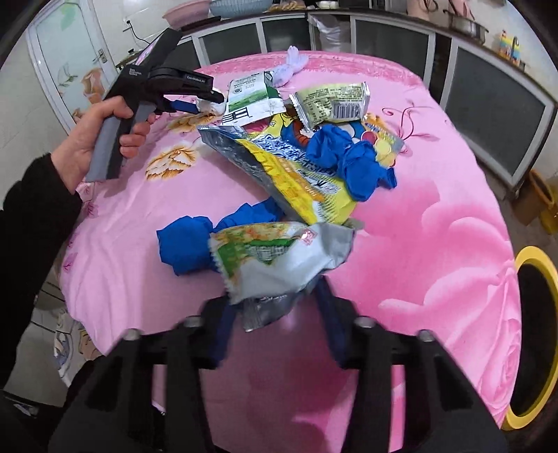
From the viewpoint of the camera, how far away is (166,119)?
329mm

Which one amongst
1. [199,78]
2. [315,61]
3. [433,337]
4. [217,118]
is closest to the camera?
[433,337]

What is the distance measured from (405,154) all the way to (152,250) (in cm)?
26.5

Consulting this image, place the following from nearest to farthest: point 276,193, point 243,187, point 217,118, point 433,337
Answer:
point 433,337 → point 276,193 → point 243,187 → point 217,118

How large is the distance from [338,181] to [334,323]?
0.12 m

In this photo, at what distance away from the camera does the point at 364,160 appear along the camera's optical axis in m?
0.16

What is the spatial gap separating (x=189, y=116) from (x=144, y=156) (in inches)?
4.48

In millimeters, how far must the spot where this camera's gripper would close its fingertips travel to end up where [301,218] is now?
45

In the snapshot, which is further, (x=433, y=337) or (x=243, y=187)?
(x=243, y=187)

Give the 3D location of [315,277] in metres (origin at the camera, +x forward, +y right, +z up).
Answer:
(0.101, 0.018, -0.025)

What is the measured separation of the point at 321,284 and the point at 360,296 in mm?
33

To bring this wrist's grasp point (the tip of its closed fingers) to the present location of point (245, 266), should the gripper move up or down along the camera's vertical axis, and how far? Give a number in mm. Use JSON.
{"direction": "up", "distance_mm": 19}

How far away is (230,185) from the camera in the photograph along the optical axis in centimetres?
19.2

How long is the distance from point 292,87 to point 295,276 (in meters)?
0.34

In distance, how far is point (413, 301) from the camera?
11.0 centimetres

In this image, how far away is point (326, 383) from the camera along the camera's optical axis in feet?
0.30

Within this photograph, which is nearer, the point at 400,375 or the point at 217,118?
the point at 400,375

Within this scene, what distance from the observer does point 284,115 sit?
232mm

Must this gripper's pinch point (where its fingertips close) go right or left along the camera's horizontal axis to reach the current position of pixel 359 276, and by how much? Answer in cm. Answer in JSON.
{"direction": "right", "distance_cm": 5.0}

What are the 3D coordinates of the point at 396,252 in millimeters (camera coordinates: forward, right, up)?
(134, 82, -18)

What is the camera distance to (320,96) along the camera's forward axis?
19.2 cm

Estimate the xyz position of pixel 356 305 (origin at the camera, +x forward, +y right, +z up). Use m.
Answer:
(0.115, 0.046, -0.047)

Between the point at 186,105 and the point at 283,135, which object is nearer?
the point at 283,135

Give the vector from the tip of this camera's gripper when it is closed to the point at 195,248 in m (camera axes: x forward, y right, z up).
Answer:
(0.002, -0.055, 0.022)

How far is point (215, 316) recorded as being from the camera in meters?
0.08

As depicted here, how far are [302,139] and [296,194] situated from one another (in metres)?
0.10

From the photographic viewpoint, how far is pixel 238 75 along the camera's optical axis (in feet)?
1.34
